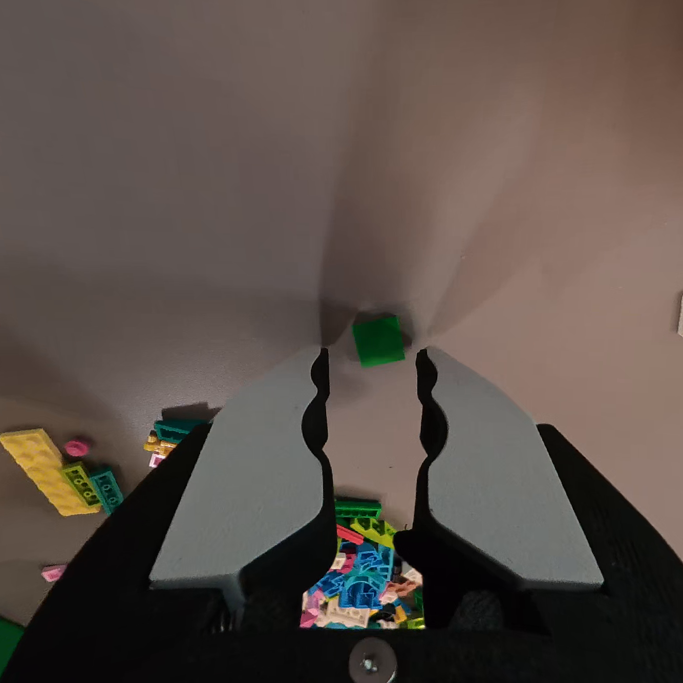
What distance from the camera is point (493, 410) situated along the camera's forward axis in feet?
0.309

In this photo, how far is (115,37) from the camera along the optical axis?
0.364 ft

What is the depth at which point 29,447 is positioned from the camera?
6.79 inches

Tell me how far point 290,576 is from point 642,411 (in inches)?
6.50

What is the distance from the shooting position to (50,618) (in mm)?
59

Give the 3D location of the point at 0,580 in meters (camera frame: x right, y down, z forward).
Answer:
(-0.177, 0.128, 0.224)

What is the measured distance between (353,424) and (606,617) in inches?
4.74

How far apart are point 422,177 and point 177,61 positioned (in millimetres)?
68

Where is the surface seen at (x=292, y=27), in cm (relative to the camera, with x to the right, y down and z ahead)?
(-1.0, -7.4, 10.8)

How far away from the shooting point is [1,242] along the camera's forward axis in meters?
0.136

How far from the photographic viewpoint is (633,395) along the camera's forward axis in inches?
6.16

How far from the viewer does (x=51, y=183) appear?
0.419ft

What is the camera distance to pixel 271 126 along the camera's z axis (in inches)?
4.65

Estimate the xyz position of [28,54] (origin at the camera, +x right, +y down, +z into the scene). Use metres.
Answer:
(-0.074, -0.068, 0.114)

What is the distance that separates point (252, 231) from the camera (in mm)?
132
